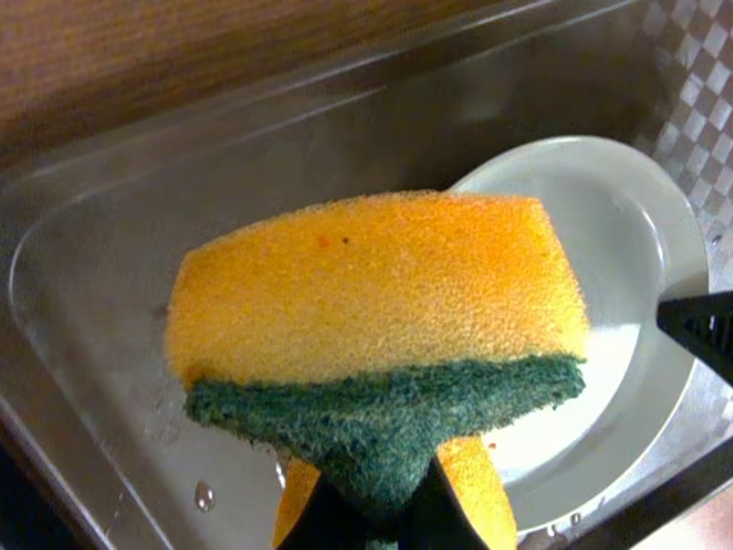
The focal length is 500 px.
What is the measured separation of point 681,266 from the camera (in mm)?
238

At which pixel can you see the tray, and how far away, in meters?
(66, 306), 0.172 meters

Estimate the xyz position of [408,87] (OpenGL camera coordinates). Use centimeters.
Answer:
(1.6, 7.2, -19.0)

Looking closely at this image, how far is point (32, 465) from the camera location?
0.556ft

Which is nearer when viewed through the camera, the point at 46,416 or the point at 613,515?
the point at 46,416

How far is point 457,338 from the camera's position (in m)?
0.071

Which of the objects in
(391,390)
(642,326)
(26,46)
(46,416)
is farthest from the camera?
(642,326)

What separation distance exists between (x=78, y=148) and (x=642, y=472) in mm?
329

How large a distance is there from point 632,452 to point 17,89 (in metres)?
0.304

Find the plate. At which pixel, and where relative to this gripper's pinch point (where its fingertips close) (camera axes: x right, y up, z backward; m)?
(623, 291), offset (0.127, 0.026, -0.150)

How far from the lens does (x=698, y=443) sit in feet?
0.990

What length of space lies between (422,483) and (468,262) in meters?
0.032

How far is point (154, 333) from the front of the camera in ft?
0.603

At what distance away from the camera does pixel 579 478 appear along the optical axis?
0.254 m

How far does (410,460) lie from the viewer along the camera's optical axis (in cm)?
7.1

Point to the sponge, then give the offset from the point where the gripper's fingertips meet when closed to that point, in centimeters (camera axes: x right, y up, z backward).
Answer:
[379,298], offset (-0.1, 3.1, 2.4)

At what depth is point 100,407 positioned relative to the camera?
0.184 meters

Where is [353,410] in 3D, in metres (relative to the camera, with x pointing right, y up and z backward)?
(-0.002, -0.019, -0.069)

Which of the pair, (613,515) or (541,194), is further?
(613,515)

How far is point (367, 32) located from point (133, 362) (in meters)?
0.148
